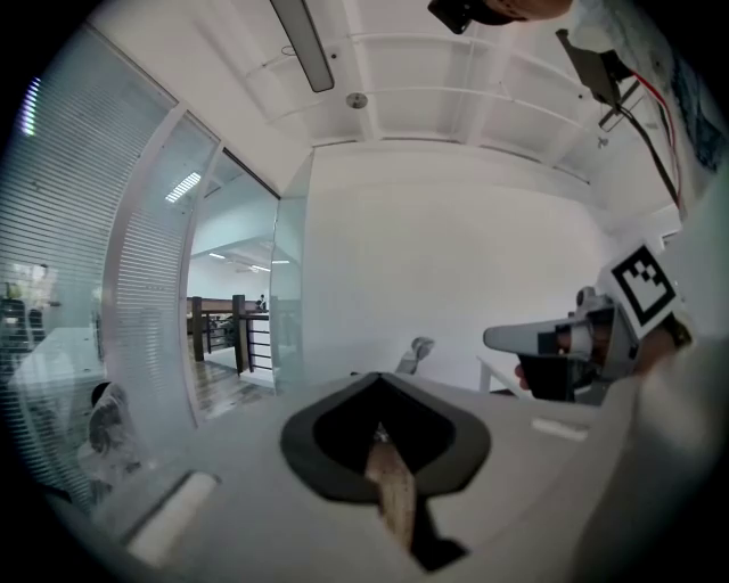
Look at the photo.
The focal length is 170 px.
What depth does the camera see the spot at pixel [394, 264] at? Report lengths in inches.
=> 64.7 in, roughly.
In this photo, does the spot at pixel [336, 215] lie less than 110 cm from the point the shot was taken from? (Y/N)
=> N
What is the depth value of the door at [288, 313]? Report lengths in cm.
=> Looks like 148.3 cm.
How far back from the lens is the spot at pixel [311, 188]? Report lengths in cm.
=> Looks like 191.4 cm.
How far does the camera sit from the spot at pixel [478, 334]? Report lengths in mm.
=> 1454 mm.
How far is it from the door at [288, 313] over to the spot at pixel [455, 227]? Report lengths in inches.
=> Estimated: 72.6 in.
